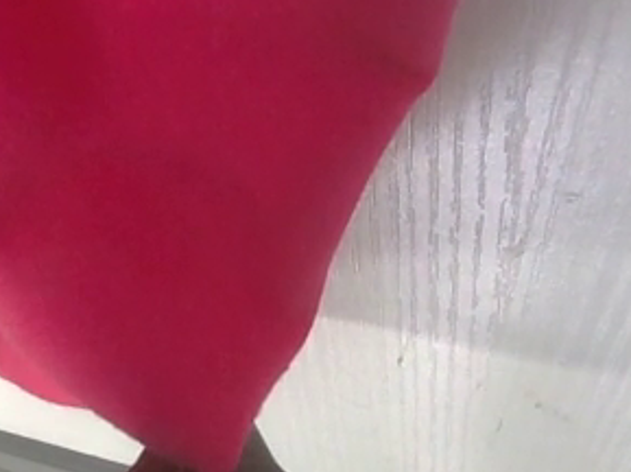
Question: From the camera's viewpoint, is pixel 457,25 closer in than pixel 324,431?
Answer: Yes.

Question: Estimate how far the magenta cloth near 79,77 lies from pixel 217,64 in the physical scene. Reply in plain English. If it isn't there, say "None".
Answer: From pixel 217,64 to the magenta cloth near 79,77 it is 0.018 m.

